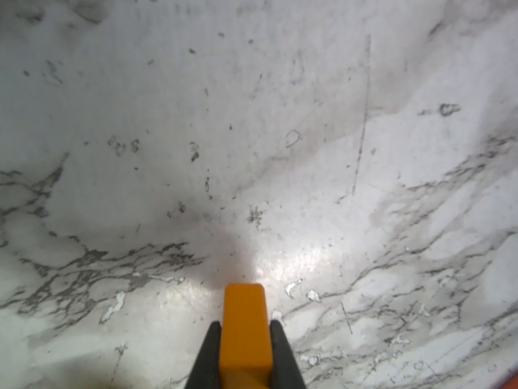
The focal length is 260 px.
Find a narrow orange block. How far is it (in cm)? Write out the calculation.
Pixel: (246, 356)
Endpoints: (220, 350), (271, 350)
Span in the image = 271 - 220 = 51 px
Actual span ≈ 1.5 cm
Distance = focal length · actual span / span in the image = 260 · 1.5 / 51 = 7.6 cm
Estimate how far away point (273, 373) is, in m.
0.070
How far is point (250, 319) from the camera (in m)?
0.082
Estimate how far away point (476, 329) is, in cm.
14.4
